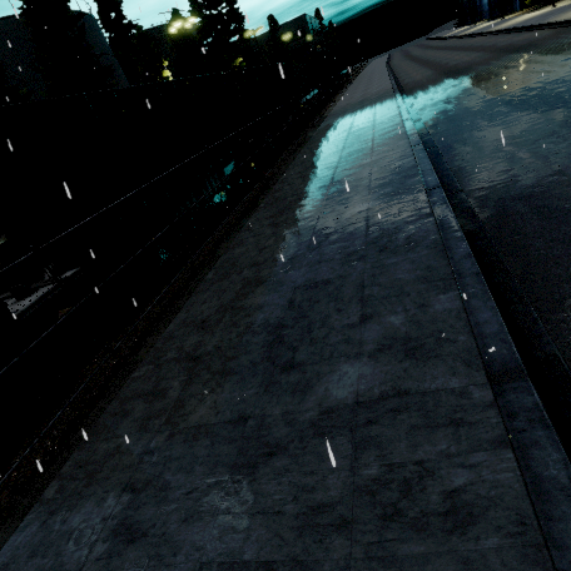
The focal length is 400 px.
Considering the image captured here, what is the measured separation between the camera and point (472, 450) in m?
3.04

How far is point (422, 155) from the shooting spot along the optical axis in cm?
1125

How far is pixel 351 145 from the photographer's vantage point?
55.1 feet

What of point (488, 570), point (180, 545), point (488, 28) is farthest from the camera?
point (488, 28)

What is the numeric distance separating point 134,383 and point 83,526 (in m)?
2.38

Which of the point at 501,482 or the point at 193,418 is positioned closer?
the point at 501,482

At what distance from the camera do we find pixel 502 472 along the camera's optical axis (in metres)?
2.79

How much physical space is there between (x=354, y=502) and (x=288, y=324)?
312cm

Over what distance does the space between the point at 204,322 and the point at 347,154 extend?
1076 centimetres

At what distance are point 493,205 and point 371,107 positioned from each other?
21.0 meters

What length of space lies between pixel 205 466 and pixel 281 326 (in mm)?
2428

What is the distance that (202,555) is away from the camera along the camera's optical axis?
3.12 m

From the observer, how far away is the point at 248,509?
3.35 m

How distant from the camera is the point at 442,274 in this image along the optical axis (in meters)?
5.50

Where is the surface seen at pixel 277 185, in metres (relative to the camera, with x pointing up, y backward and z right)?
(3.63, -15.27, -0.28)

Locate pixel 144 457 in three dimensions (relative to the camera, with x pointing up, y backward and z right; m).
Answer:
(-1.97, -4.47, -1.60)

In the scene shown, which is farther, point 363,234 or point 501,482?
point 363,234

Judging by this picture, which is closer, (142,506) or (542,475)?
(542,475)

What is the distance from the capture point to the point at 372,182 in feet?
35.8

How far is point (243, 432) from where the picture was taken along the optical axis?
4.22m

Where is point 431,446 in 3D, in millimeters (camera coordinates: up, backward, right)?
(-1354, -3207, 1222)

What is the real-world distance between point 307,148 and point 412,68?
109 ft

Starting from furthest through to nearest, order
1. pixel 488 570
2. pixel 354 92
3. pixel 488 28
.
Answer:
pixel 488 28 → pixel 354 92 → pixel 488 570
